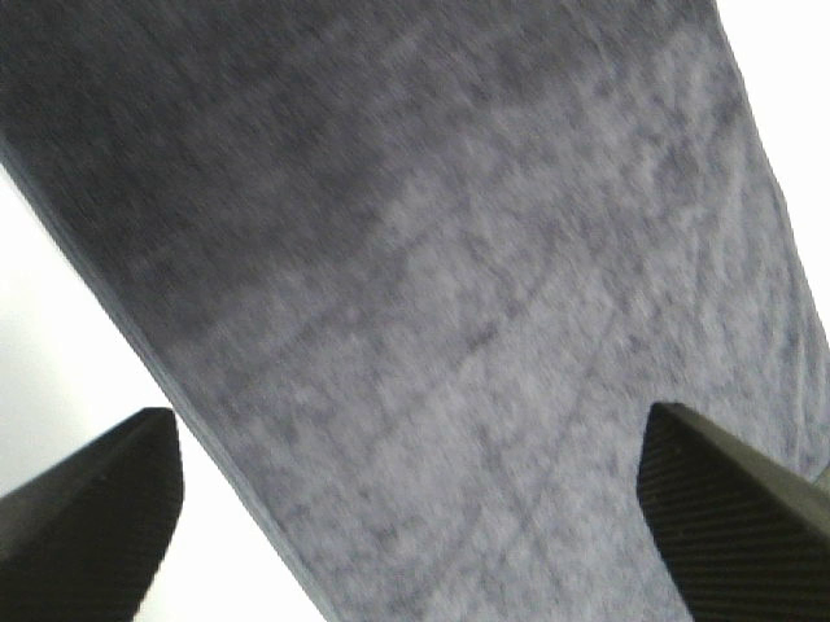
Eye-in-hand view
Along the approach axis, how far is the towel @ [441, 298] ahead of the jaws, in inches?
approx. 6.0 inches
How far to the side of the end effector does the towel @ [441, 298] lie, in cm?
right by 1.5 centimeters
